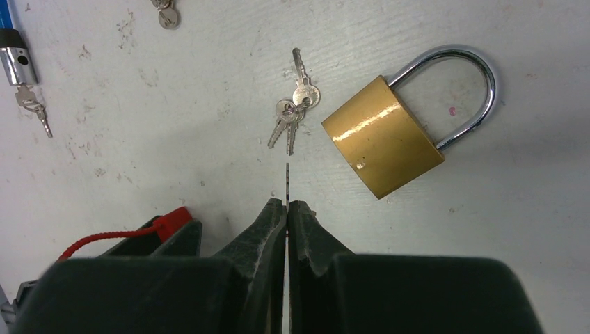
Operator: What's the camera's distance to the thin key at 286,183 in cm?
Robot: 25.2 centimeters
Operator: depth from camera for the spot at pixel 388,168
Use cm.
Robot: 19.6 centimeters
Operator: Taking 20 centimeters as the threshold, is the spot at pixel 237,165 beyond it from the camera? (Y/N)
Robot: Y
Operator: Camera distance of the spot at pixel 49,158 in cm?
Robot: 39.7 centimeters
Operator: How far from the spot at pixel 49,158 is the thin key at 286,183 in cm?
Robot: 35.1 centimeters
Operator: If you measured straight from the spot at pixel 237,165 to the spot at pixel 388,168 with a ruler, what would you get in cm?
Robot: 13.3 centimeters
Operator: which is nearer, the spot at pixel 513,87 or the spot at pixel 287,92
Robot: the spot at pixel 513,87
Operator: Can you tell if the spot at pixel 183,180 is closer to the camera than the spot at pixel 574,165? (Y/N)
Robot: N
